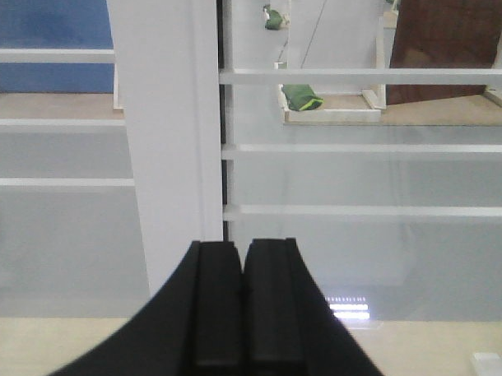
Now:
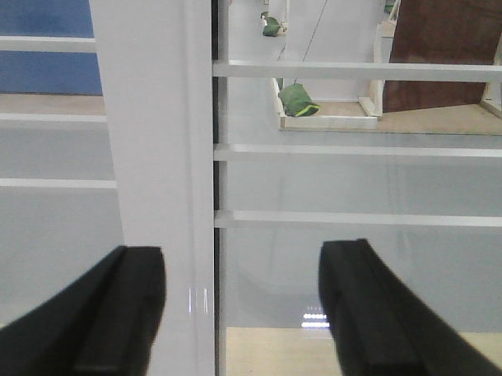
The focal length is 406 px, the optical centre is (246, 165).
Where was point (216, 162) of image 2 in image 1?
[223, 161]
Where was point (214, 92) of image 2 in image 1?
[221, 98]
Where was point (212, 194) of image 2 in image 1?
[221, 190]
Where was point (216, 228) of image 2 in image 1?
[224, 221]
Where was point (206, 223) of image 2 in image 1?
[216, 217]
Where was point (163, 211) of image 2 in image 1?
[175, 207]
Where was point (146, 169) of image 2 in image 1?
[158, 168]
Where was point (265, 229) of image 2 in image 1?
[272, 222]
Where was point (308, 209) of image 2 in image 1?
[312, 203]
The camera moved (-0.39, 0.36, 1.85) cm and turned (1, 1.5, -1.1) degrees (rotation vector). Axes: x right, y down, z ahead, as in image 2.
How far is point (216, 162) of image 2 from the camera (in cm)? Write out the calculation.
In image 1: (223, 161)
Lens distortion: small
Corrected for the turn = (223, 161) rotated by (-1, -1.5, 1.1) degrees = (212, 168)
Parallax in y = 168 - 162 = 6 px, too small to triangulate
Depth by eye ≈ 32.8 cm
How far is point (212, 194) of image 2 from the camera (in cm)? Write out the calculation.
In image 1: (221, 190)
Lens distortion: small
Corrected for the turn = (221, 190) rotated by (-1, -1.5, 1.1) degrees = (210, 197)
Parallax in y = 197 - 194 = 3 px, too small to triangulate
Depth by eye ≈ 33.5 cm
